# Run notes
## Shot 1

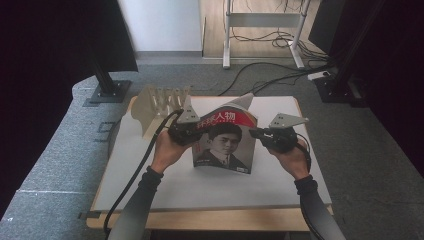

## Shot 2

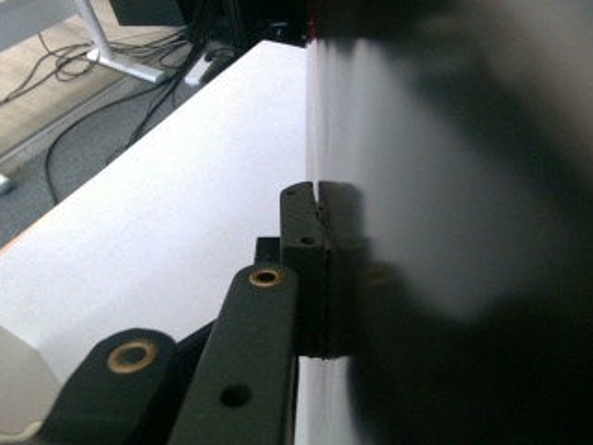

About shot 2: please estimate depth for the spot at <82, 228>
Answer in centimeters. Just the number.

38.5

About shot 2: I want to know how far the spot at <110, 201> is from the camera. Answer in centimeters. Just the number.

40.6

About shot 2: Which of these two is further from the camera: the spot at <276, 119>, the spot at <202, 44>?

spot at <202, 44>

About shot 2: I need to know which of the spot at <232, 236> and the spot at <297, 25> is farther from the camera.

spot at <297, 25>

